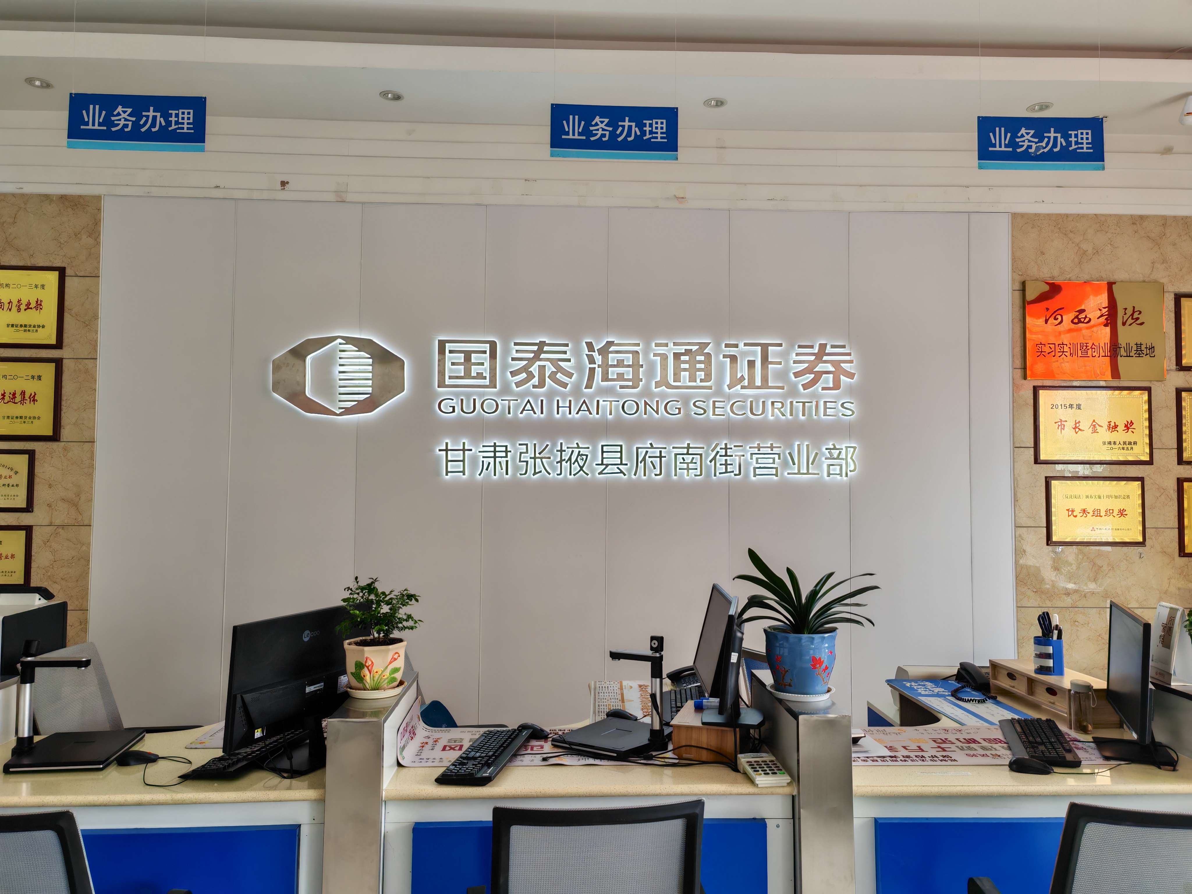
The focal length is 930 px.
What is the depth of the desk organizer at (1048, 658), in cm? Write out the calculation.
Edges: (1047, 637), (1047, 675)
Physical span ≈ 13.0 cm
Span in the image = 675 − 637 = 38 px
Depth = focal length × physical span ÷ span in the image = 930 × 13.0 ÷ 38 = 318.2 cm
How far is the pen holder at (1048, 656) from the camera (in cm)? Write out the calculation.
Edges: (1048, 637), (1048, 675)
Physical span ≈ 13.0 cm
Span in the image = 675 − 637 = 38 px
Depth = focal length × physical span ÷ span in the image = 930 × 13.0 ÷ 38 = 318.2 cm
